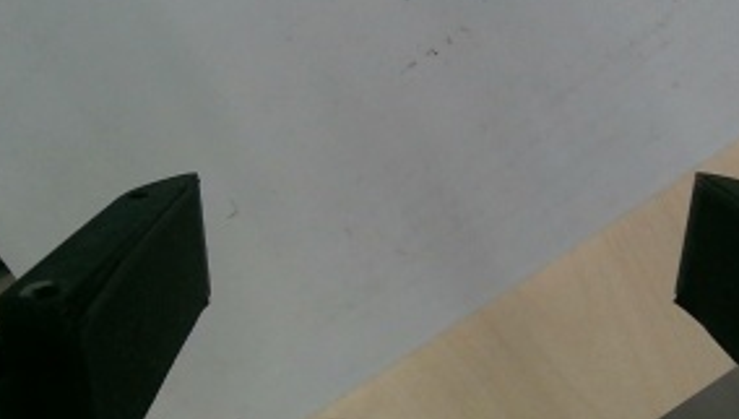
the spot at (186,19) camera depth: 0.247 m.
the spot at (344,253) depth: 0.266 m.
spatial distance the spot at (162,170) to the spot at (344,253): 0.091 m.
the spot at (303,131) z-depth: 0.256 m.
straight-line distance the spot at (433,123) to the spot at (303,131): 0.060 m.
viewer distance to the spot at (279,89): 0.253 m.
